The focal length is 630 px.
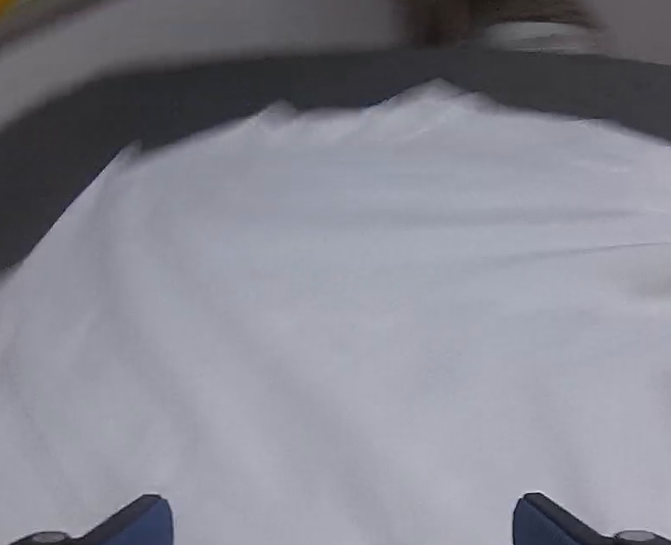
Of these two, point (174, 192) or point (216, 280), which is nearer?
point (216, 280)

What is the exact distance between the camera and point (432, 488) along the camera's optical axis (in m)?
0.221

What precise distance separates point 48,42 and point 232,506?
2.909 feet

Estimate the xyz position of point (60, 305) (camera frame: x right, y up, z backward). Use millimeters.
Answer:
(-175, -17, -377)

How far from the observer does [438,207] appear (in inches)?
14.84

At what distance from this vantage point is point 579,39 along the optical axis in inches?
54.58

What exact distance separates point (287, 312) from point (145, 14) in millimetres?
905

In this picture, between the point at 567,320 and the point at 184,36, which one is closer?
the point at 567,320

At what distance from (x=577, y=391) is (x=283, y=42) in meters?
1.267

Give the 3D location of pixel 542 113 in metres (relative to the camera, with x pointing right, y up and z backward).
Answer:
(0.157, 0.125, -0.459)

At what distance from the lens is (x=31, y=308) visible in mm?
381

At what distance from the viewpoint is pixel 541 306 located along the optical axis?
288 millimetres

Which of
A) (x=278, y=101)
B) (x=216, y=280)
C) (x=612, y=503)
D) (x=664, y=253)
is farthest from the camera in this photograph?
(x=278, y=101)

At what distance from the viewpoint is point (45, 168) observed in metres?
0.607

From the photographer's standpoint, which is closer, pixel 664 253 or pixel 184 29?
pixel 664 253

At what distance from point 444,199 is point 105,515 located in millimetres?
262

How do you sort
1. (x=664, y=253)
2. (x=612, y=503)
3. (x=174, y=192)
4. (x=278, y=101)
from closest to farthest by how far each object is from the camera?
(x=612, y=503), (x=664, y=253), (x=174, y=192), (x=278, y=101)

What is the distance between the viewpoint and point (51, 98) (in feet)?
2.854

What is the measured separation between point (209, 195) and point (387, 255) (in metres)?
0.165

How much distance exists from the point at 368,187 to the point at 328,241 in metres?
0.062

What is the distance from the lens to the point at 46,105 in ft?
2.764

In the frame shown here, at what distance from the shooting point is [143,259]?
1.302 ft

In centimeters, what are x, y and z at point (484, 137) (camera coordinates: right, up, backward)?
(10.5, 9.8, -43.5)
